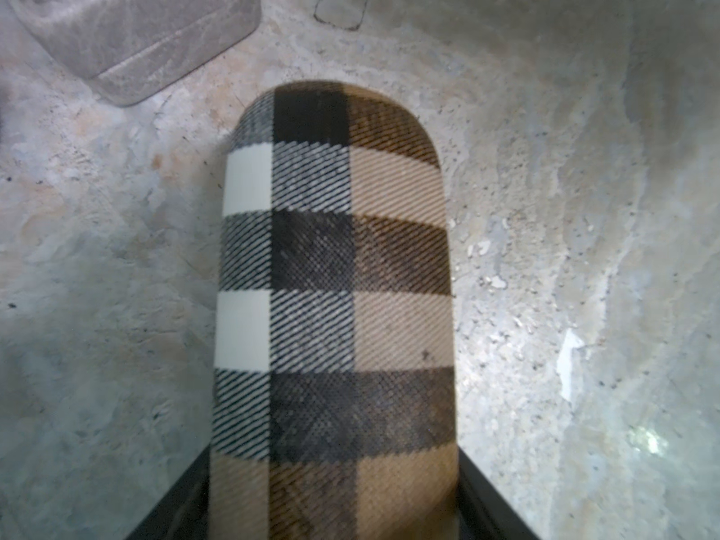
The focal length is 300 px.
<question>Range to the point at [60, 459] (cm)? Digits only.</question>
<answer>9.0</answer>
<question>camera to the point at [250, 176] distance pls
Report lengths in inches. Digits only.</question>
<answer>2.8</answer>
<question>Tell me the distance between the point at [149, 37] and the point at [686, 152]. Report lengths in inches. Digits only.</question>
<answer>7.6</answer>
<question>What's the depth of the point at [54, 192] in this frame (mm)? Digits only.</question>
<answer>101</answer>
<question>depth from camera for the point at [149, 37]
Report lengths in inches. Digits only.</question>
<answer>3.4</answer>
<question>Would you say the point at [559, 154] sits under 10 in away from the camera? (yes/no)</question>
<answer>Yes.</answer>
